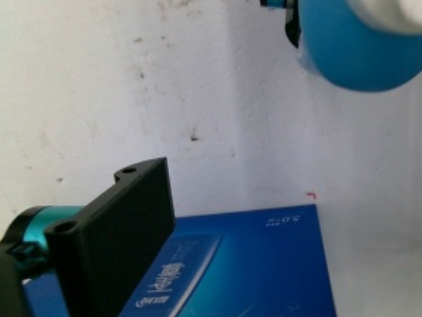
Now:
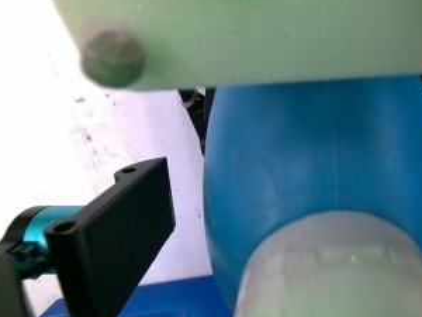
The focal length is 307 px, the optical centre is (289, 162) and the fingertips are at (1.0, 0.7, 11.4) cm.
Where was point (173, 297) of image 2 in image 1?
[208, 225]
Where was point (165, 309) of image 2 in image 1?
[200, 232]
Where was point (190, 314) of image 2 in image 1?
[223, 237]
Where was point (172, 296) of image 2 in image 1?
[206, 224]
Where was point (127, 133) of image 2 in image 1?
[176, 73]
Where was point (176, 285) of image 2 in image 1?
[207, 217]
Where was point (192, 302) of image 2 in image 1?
[227, 227]
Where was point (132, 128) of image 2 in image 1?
[182, 70]
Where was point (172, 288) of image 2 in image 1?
[206, 219]
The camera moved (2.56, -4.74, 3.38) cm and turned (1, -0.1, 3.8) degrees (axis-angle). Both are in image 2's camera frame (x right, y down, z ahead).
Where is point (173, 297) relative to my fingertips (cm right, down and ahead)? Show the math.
Match in image 1: (208, 225)
Lens distortion: small
Without the rotation = (208, 225) rotated by (-1, 0.1, -3.8) degrees = (213, 236)
Shift in y = 236 - 297 = -61 px
Pixels from centre = 236 - 162 = 74 px
Depth = (focal length * move down - pixels from centre * move ahead) / shift = (307 * (-4.74) - 74 * 3.38) / (-61) = (-1455.18 - 250.12) / (-61) = -1705.3 / (-61) = 28.0 cm
Right of the camera ~ -10.7 cm
Down from the camera ~ 12.5 cm
From the fingertips = (right, down, depth) - fingertips = (-10.7, 12.5, 28.0) - (1.0, 0.7, 11.4) = (-11.7, 11.8, 16.6) cm
Would the fingertips close on that exact spot? no
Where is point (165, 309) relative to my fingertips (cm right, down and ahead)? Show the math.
Match in image 1: (200, 232)
Lens distortion: small
Without the rotation = (200, 232) rotated by (-1, 0.1, -3.8) degrees = (205, 243)
Shift in y = 243 - 309 = -66 px
Pixels from centre = 243 - 162 = 81 px
Depth = (focal length * move down - pixels from centre * move ahead) / shift = (307 * (-4.74) - 81 * 3.38) / (-66) = (-1455.18 - 273.78) / (-66) = -1728.96 / (-66) = 26.2 cm
Right of the camera ~ -10.8 cm
Down from the camera ~ 12.7 cm
From the fingertips = (right, down, depth) - fingertips = (-10.8, 12.7, 26.2) - (1.0, 0.7, 11.4) = (-11.8, 12.0, 14.8) cm
Would the fingertips close on that exact spot? no
